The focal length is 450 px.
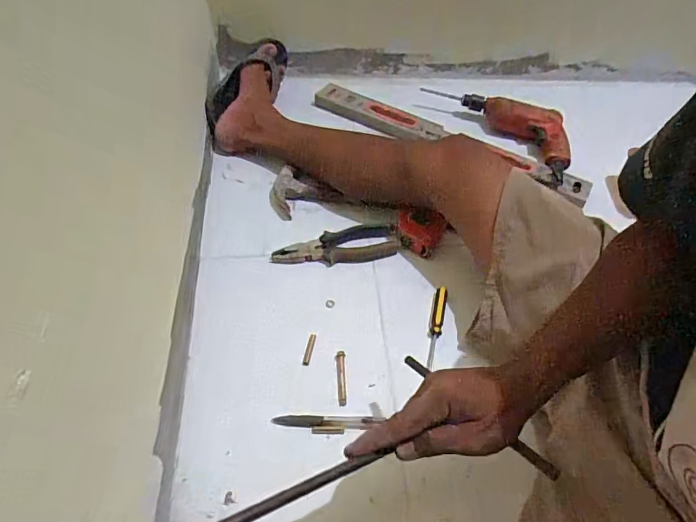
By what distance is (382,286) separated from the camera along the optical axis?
676 mm

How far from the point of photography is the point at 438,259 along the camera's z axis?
68.6cm

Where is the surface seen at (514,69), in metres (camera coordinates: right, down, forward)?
(0.388, -0.447, 1.025)

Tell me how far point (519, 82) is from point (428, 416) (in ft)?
3.10

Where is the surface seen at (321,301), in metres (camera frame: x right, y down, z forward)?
(-0.036, 0.058, 0.661)

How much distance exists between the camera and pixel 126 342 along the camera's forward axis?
87.9cm

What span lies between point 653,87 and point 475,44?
1.740ft

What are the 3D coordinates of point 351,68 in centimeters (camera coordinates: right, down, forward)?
(0.9, -40.7, 96.5)

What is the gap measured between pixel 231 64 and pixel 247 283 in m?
0.51

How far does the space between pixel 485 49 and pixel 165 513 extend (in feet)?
3.21

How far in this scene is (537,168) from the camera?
2.691 ft

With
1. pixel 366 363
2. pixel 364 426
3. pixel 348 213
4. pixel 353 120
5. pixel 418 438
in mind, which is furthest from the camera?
pixel 353 120

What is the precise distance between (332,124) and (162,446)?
67.4 cm

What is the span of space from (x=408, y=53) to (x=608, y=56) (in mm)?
493

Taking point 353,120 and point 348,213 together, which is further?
point 353,120

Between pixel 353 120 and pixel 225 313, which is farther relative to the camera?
pixel 353 120

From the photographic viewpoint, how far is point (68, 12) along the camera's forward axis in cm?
83.0

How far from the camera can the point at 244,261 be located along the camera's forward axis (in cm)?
70.0

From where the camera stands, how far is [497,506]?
0.48m

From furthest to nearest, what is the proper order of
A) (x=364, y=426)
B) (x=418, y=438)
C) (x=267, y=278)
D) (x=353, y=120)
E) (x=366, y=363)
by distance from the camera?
(x=353, y=120)
(x=267, y=278)
(x=366, y=363)
(x=364, y=426)
(x=418, y=438)

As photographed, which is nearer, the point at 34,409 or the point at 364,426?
the point at 364,426

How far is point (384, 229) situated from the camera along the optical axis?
0.70 meters

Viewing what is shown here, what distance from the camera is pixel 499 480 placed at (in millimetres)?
493
